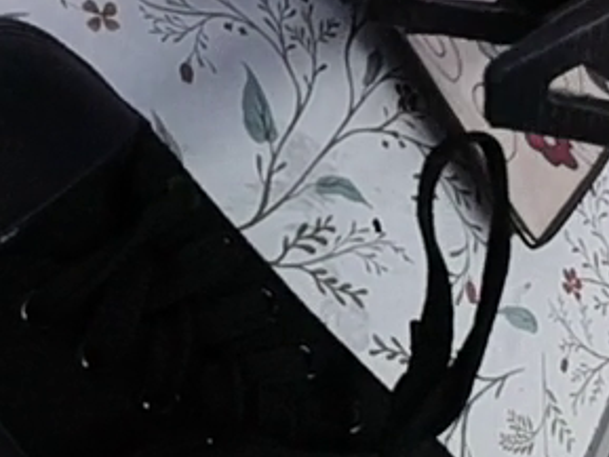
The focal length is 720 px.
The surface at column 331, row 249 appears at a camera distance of 10 inches.
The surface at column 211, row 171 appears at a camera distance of 9 inches.
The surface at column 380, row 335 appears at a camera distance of 10 inches.
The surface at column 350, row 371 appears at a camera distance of 7 inches.
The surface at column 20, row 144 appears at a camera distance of 6 inches.
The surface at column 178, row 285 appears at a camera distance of 6 inches.
